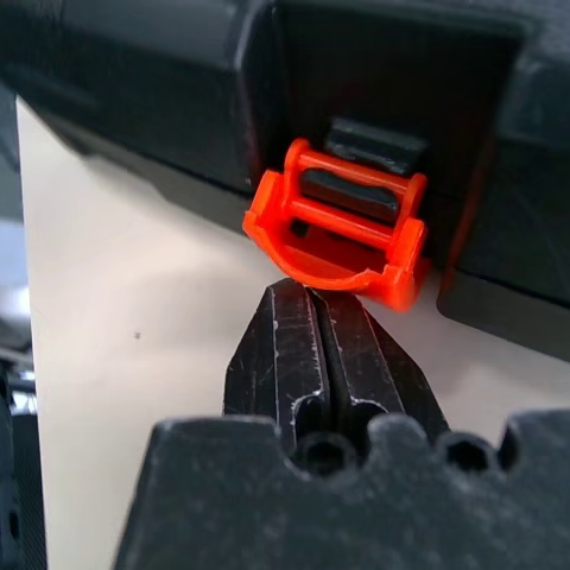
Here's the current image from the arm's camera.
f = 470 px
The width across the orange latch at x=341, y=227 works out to 3 cm.
